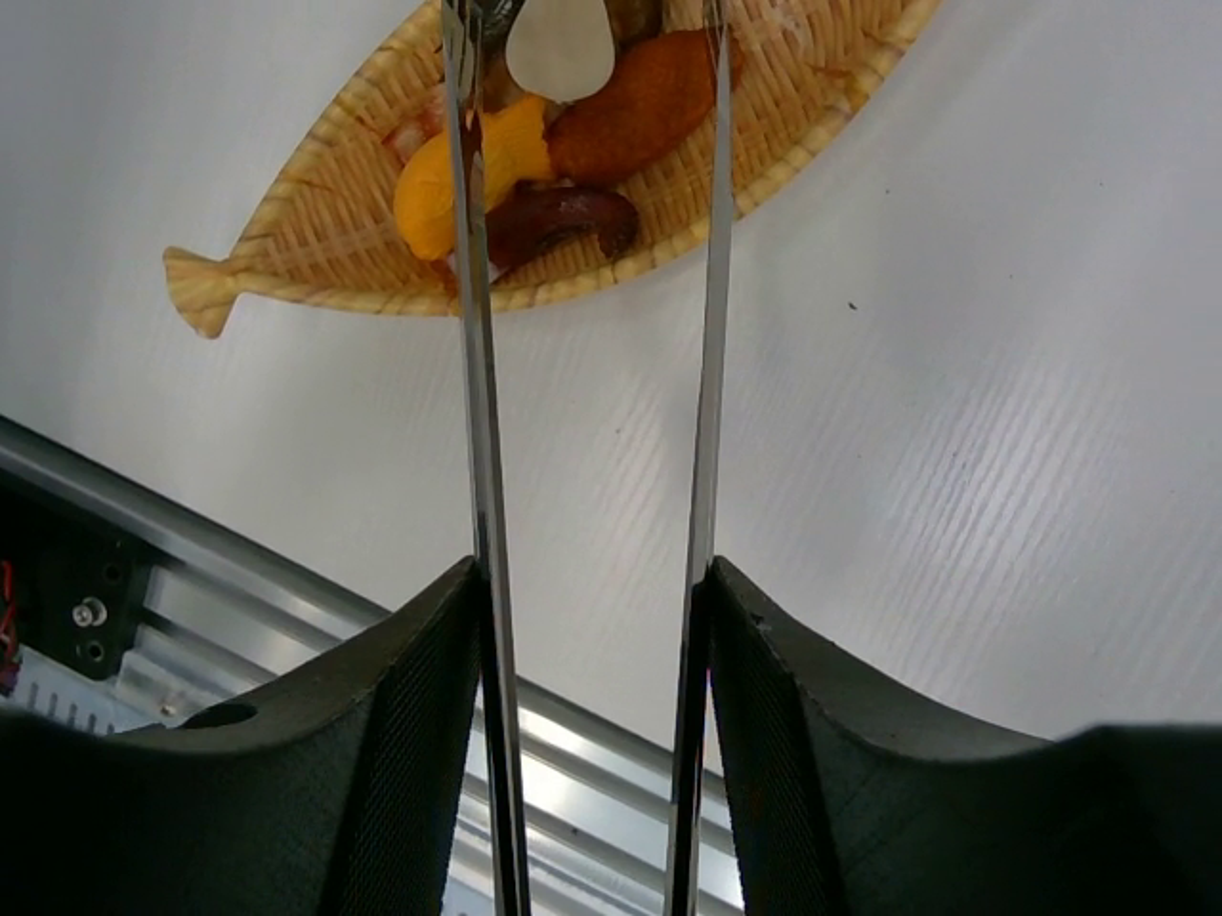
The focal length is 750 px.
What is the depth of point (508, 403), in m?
0.280
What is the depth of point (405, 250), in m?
0.258
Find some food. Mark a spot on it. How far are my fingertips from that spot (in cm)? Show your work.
Where the fingertips would meet: at (592, 566), depth: about 14.9 cm
Food: at (562, 42), depth: about 21.3 cm
Ahead = object depth - fingertip depth = 21.3 - 14.9 = 6.4 cm
Right of the fingertips: about -1.0 cm
Down from the fingertips: about -14.1 cm
Straight-line distance = sqrt(ahead^2 + right^2 + down^2) = sqrt(6.4^2 + (-1.0)^2 + (-14.1)^2) = 15.5 cm
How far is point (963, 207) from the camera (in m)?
0.234
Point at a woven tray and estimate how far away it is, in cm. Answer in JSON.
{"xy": [319, 243], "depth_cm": 25.1}
